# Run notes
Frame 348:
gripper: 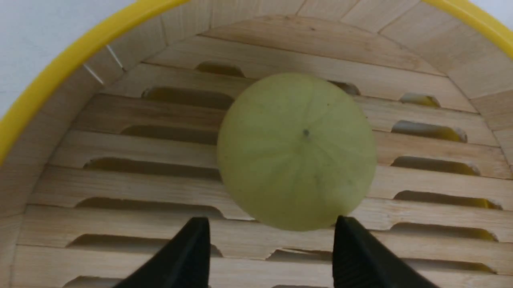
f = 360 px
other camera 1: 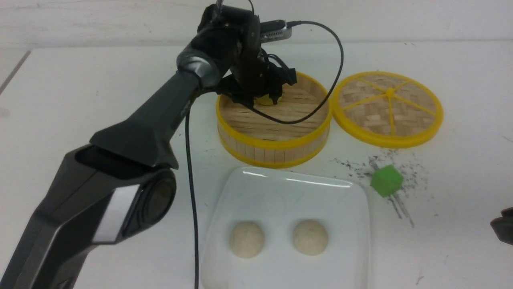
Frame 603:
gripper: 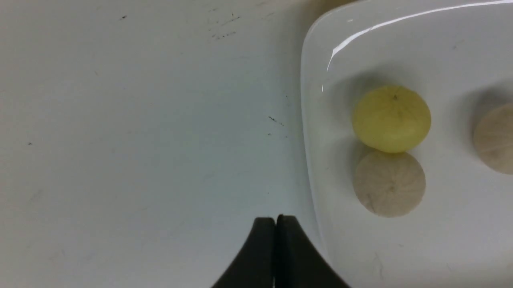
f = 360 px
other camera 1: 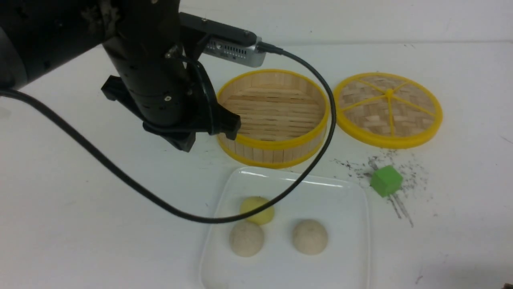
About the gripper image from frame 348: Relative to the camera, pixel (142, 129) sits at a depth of 14.7 cm.
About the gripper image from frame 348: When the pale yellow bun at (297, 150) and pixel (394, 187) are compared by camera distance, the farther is pixel (394, 187).
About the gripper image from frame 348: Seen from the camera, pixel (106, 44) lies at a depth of 10.8 cm.
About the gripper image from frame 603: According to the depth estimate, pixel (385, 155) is 26.5 cm from the camera.
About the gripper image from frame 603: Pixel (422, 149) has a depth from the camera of 28.7 cm.
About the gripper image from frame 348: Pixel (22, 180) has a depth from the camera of 12.4 cm.
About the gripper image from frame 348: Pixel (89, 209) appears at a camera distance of 14.0 cm.
